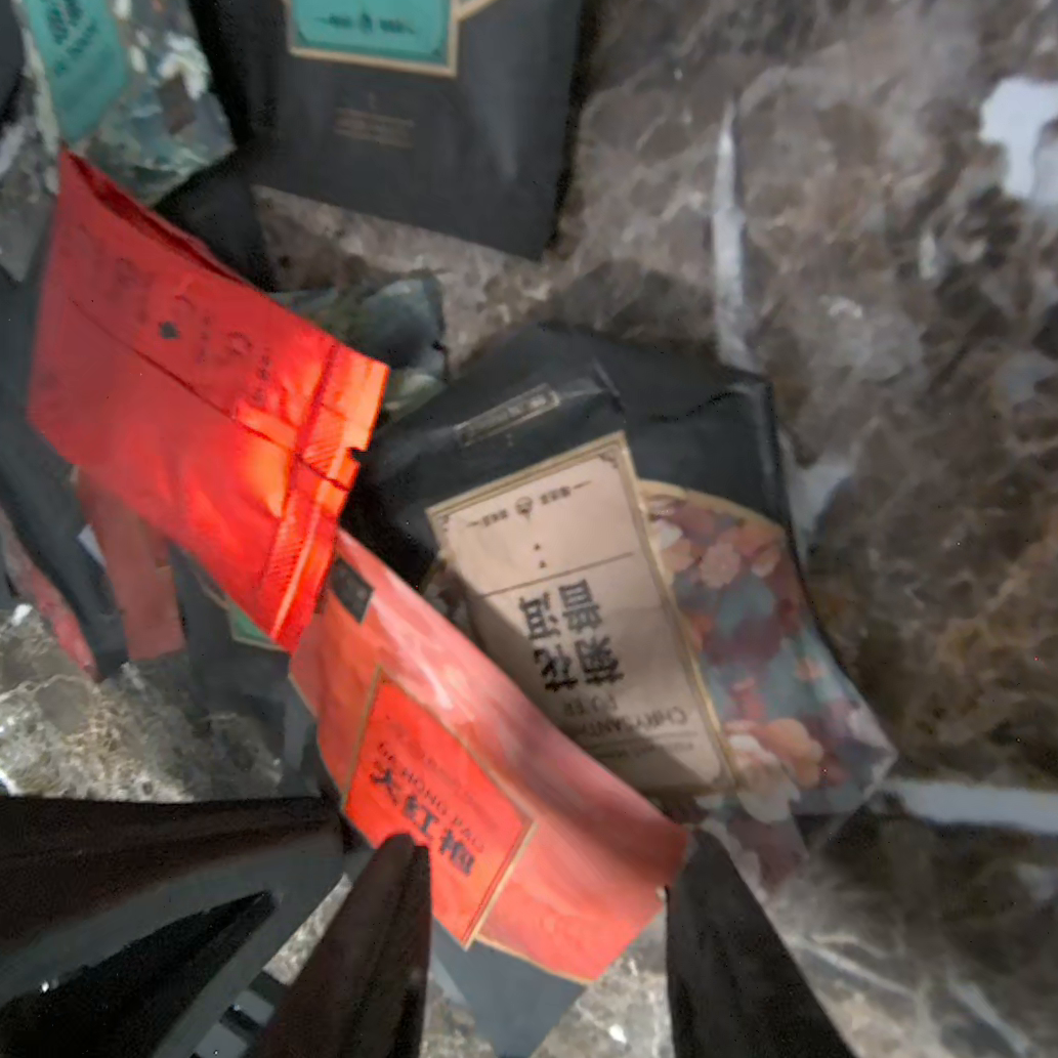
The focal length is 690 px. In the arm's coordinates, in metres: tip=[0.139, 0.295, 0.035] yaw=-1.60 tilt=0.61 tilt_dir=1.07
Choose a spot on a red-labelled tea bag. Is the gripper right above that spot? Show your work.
Red-labelled tea bag: pixel (578, 844)
Spot straight below the gripper: (574, 816)
Gap right in the picture ≈ 0.001 m
Gap up in the picture ≈ -0.004 m
Picture right, in the arm's axes = (cos(yaw), sin(yaw)) = (cos(-1.60), sin(-1.60)) = (-0.029, -1.000)
Picture up, in the arm's axes = (-sin(yaw), cos(yaw)) = (1.000, -0.029)
Move = gap right · picture right + gap up · picture up = 0.001 · (-0.029, -1.000) + (-0.004) · (1.000, -0.029) = (-0.004, -0.001) m
Goal = tip + move = (0.139, 0.295) + (-0.004, -0.001) = (0.135, 0.294) m
Length of the move = √((-0.004)² + (-0.001)²) = 0.004 m
Lined up (within 0.02 m)? 0.004 < 0.02, so yes
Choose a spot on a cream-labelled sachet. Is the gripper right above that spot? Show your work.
Cream-labelled sachet: pixel (578, 600)
Spot straight below the gripper: (574, 816)
Gap right in the picture ≈ -0.002 m
Gap up in the picture ≈ 0.030 m
Picture right, in the arm's axes = (cos(yaw), sin(yaw)) = (cos(-1.60), sin(-1.60)) = (-0.029, -1.000)
Picture up, in the arm's axes = (-sin(yaw), cos(yaw)) = (1.000, -0.029)
Move = gap right · picture right + gap up · picture up = -0.002 · (-0.029, -1.000) + 0.030 · (1.000, -0.029) = (0.030, 0.001) m
Goal = tip + move = (0.139, 0.295) + (0.030, 0.001) = (0.169, 0.296) m
Length of the move = √(0.030² + 0.001²) = 0.030 m
Lined up (within 0.02 m)? 0.030 ≥ 0.02, so no
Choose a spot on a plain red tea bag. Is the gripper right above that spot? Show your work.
Plain red tea bag: pixel (193, 398)
Spot straight below the gripper: (574, 816)
Gap right in the picture ≈ -0.072 m
Gap up in the picture ≈ 0.055 m
Picture right, in the arm's axes = (cos(yaw), sin(yaw)) = (cos(-1.60), sin(-1.60)) = (-0.029, -1.000)
Picture up, in the arm's axes = (-sin(yaw), cos(yaw)) = (1.000, -0.029)
Move = gap right · picture right + gap up · picture up = -0.072 · (-0.029, -1.000) + 0.055 · (1.000, -0.029) = (0.057, 0.070) m
Goal = tip + move = (0.139, 0.295) + (0.057, 0.070) = (0.196, 0.365) m
Length of the move = √(0.057² + 0.070²) = 0.090 m
Lined up (within 0.02 m)? 0.090 ≥ 0.02, so no
